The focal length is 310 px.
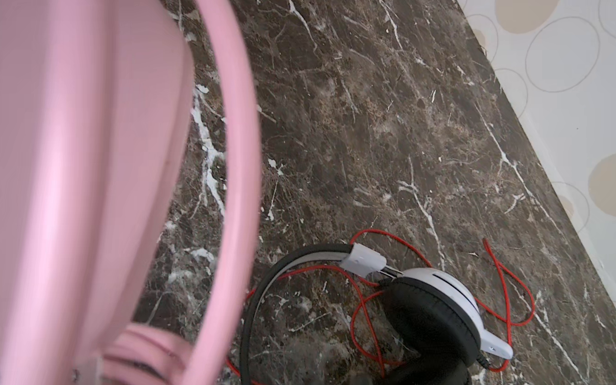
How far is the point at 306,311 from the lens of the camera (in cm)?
30.3

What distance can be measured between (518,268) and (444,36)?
1.272 feet

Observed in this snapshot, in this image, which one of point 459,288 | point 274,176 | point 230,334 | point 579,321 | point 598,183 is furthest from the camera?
point 598,183

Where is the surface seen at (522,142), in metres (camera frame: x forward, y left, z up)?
(0.531, -0.391, 0.085)

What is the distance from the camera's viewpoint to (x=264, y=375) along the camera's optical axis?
0.272 m

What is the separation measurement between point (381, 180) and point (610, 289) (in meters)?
0.486

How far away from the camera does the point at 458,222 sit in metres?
0.414

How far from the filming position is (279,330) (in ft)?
0.948

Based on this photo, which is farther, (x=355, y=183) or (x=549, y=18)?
(x=549, y=18)

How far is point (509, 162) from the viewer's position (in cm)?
49.8

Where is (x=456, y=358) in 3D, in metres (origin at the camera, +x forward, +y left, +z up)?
(0.250, -0.132, -0.138)

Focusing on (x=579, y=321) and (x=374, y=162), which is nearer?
(x=374, y=162)

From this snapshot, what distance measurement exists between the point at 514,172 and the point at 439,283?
0.346 meters

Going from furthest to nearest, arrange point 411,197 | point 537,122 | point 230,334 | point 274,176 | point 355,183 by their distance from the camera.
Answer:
point 537,122 → point 411,197 → point 355,183 → point 274,176 → point 230,334

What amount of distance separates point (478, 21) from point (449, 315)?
0.558 m

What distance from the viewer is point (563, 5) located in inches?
18.36

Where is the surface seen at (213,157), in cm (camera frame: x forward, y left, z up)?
(32.5, 9.3, 3.2)

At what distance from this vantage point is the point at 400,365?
305 mm

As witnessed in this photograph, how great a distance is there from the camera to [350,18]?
467 millimetres

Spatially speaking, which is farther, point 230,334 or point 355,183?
point 355,183

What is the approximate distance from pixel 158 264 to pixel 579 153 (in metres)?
0.641

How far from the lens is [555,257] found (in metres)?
0.464

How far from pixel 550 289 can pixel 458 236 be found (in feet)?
0.629
